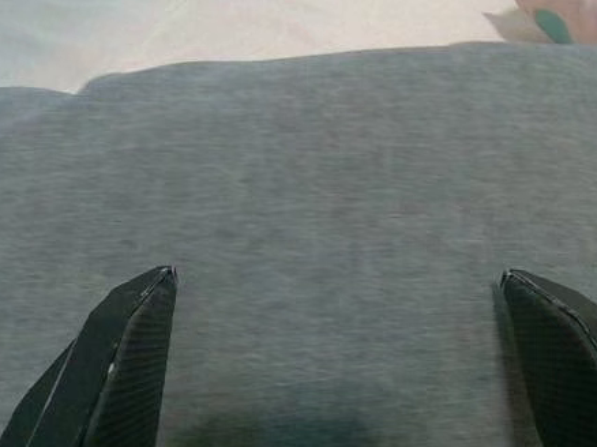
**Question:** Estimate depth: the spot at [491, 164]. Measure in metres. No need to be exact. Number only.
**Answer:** 0.13

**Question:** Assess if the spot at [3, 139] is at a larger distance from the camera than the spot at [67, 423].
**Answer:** yes

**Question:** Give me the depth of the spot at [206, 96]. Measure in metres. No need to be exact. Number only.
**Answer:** 0.16

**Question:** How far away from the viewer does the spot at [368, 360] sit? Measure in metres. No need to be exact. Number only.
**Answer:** 0.11

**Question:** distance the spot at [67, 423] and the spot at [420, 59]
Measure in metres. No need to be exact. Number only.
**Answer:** 0.14

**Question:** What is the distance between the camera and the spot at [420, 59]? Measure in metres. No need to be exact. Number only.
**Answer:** 0.17

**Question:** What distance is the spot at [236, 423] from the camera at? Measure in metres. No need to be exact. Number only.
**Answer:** 0.10

